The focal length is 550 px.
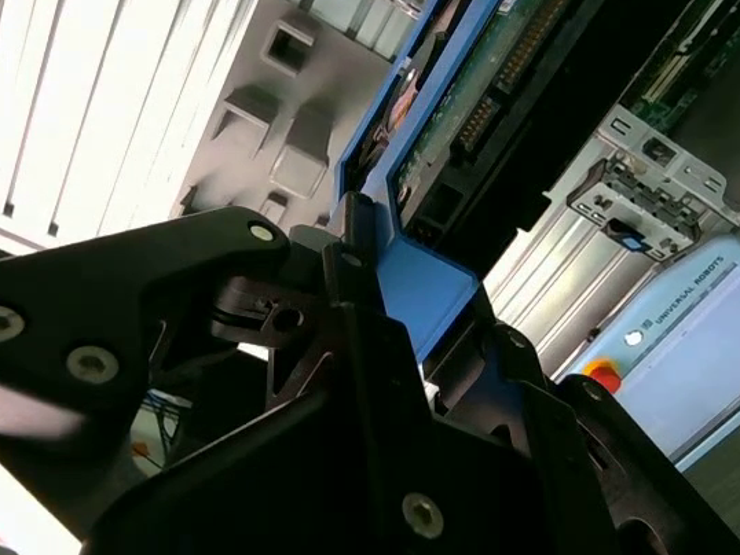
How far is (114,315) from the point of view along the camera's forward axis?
76 mm

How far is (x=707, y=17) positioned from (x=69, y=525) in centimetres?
42.4

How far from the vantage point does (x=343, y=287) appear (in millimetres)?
107

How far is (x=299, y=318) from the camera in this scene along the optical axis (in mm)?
112

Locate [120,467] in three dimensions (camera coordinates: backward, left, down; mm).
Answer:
(-69, 32, 25)

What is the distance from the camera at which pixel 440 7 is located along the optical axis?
22.0 centimetres

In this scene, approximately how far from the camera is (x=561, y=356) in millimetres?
580

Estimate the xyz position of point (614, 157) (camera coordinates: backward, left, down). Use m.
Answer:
(-0.350, -0.157, -0.077)

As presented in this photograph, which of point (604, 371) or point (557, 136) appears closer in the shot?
point (557, 136)

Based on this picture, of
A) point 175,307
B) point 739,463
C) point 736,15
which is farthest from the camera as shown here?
point 739,463

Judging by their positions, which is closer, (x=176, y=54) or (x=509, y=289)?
(x=176, y=54)

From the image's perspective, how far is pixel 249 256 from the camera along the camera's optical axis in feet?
0.337

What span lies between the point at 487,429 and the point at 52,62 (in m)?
0.467

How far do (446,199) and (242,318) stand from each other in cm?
5.7

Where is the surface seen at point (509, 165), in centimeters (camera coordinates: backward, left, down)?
(-12.6, -3.2, -2.6)

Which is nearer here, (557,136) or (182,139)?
(557,136)

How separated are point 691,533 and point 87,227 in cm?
52.0

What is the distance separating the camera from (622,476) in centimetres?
10.7

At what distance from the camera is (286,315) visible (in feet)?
0.363

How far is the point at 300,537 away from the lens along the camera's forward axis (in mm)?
63

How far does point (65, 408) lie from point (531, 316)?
0.532 meters

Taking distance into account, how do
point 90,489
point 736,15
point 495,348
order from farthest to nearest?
point 736,15 > point 495,348 > point 90,489

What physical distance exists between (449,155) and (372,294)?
43 millimetres
